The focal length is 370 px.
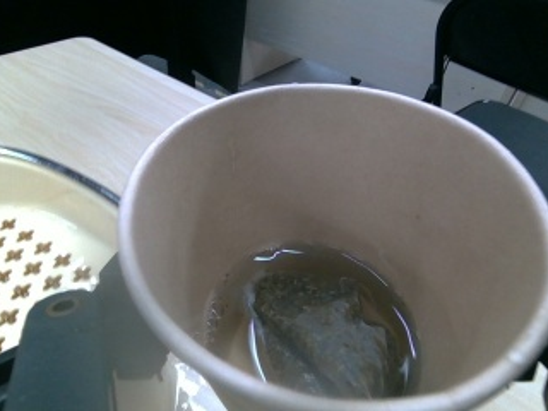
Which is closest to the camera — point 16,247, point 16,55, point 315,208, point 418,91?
point 315,208

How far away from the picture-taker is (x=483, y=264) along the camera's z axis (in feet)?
0.28

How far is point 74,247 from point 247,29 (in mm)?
1819

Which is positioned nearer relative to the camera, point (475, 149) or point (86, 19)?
point (475, 149)

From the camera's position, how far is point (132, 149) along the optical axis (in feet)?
1.29

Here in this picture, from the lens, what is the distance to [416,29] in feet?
4.23

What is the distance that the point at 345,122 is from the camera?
106 millimetres

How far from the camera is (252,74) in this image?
194.8cm

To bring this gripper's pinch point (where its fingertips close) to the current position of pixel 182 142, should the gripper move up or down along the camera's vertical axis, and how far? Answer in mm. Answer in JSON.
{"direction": "up", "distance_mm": 21}

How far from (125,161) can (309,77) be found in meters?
1.80

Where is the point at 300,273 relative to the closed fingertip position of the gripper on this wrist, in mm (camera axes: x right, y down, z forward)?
(1, 20, 35)

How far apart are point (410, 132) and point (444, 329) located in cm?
5.3

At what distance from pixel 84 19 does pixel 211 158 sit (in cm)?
169.0

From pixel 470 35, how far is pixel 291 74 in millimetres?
1423

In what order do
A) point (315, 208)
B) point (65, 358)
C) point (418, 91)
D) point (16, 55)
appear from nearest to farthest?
1. point (65, 358)
2. point (315, 208)
3. point (16, 55)
4. point (418, 91)

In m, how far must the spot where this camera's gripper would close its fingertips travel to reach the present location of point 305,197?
0.02

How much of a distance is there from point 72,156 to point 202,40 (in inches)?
48.84

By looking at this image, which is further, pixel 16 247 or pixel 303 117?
pixel 16 247

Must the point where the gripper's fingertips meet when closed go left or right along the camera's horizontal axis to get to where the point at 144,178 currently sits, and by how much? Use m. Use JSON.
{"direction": "left", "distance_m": 0.035}

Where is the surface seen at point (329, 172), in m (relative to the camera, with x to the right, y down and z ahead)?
(0.019, -0.011, 0.124)

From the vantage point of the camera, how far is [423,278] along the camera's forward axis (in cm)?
11.5

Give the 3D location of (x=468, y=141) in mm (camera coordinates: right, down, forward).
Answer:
(45, -15, 86)

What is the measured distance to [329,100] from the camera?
3.98 inches

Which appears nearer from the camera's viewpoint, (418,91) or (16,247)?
(16,247)

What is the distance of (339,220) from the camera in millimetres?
140

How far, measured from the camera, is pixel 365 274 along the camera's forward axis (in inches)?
5.72

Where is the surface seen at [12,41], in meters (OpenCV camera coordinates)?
(-0.912, -0.572, 1.291)
